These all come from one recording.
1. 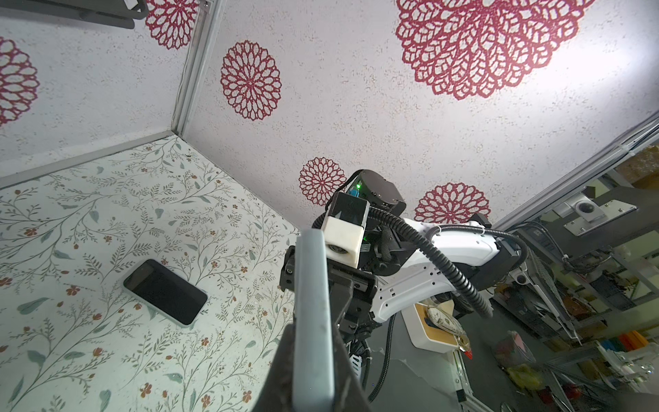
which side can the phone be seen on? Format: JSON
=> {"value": "left"}
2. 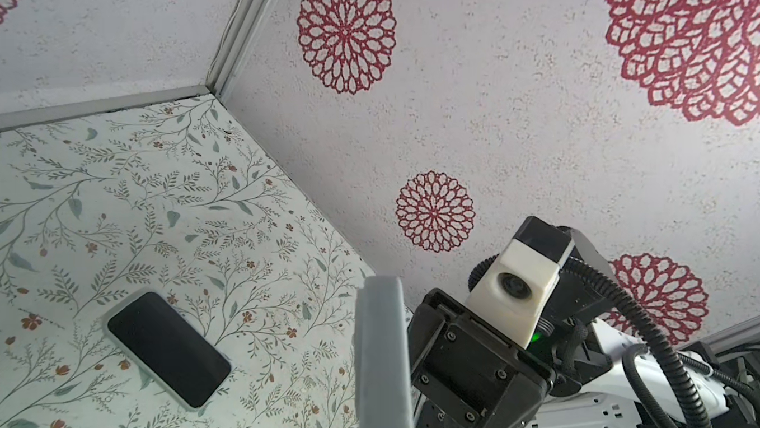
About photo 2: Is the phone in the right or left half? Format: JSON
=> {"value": "left"}
